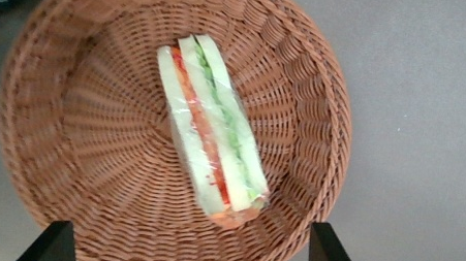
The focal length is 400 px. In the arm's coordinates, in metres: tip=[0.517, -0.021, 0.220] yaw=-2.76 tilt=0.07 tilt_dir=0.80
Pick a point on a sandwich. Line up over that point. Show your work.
Sandwich: at (210, 128)
Spot straight below the gripper: (217, 143)
Error right in the image ≈ -0.006 m
Error up in the image ≈ 0.008 m
Image right, in the arm's axes = (cos(yaw), sin(yaw)) = (cos(-2.76), sin(-2.76)) = (-0.928, -0.372)
Image up, in the arm's axes = (-sin(yaw), cos(yaw)) = (0.372, -0.928)
Move = error right * image right + error up * image up = -0.006 * (-0.928, -0.372) + 0.008 * (0.372, -0.928) = (0.009, -0.005) m
Goal = tip + move = (0.517, -0.021) + (0.009, -0.005) = (0.526, -0.026) m
Length of the move = sqrt(0.009^2 + (-0.005)^2) = 0.010 m
Lined up to begin with (within 0.02 m)? 0.010 < 0.02, so yes
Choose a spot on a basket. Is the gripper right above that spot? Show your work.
Basket: at (78, 188)
Spot straight below the gripper: (217, 143)
Error right in the image ≈ -0.142 m
Error up in the image ≈ -0.072 m
Image right, in the arm's axes = (cos(yaw), sin(yaw)) = (cos(-2.76), sin(-2.76)) = (-0.928, -0.372)
Image up, in the arm's axes = (-sin(yaw), cos(yaw)) = (0.372, -0.928)
Move = error right * image right + error up * image up = -0.142 * (-0.928, -0.372) + (-0.072) * (0.372, -0.928) = (0.105, 0.120) m
Goal = tip + move = (0.517, -0.021) + (0.105, 0.120) = (0.622, 0.099) m
Length of the move = sqrt(0.105^2 + 0.120^2) = 0.159 m
Lined up (within 0.02 m)? 0.159 >= 0.02, so no
